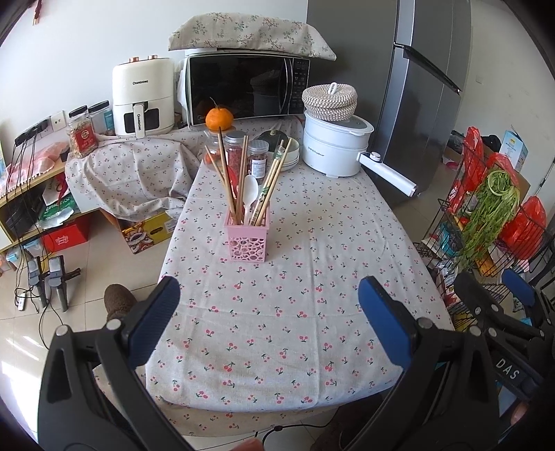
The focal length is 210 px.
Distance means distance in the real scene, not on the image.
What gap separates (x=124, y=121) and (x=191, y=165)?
312 millimetres

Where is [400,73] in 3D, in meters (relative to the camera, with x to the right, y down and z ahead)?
(0.451, -0.493, 0.494)

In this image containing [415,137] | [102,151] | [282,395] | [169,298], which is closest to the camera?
[169,298]

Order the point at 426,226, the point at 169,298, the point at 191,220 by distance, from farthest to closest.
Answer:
the point at 426,226 > the point at 191,220 > the point at 169,298

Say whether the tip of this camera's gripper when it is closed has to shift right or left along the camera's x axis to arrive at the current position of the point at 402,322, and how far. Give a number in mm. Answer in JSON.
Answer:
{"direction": "right", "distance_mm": 55}

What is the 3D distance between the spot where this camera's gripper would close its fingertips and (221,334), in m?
0.240

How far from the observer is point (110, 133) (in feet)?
1.930

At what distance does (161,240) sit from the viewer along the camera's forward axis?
81.0cm

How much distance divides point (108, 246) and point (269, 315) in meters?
0.843

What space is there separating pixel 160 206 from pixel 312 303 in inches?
25.65

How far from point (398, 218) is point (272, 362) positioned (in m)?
1.050

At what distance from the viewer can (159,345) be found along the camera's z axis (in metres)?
0.263

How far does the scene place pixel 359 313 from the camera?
33.6 centimetres

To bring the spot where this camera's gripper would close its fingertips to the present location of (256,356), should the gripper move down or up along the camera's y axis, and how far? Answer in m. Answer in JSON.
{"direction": "down", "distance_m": 0.177}

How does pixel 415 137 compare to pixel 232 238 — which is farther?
pixel 415 137

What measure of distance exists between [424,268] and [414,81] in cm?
63.9

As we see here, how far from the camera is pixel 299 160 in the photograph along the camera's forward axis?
73.8 cm

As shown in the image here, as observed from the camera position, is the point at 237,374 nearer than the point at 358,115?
Yes

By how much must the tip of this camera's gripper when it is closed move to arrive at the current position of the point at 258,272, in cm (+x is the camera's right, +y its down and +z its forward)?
(-1.8, 7.0, 26.9)

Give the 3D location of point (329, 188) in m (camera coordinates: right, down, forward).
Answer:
(0.184, -0.089, 0.627)

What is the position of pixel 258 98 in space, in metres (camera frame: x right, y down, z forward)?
(-0.036, -0.432, 0.681)

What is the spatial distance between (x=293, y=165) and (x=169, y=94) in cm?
50.9

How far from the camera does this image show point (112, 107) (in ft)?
1.825

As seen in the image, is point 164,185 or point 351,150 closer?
point 351,150

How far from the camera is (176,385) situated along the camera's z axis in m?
0.219

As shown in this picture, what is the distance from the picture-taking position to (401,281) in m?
0.382

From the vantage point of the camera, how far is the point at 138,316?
0.069m
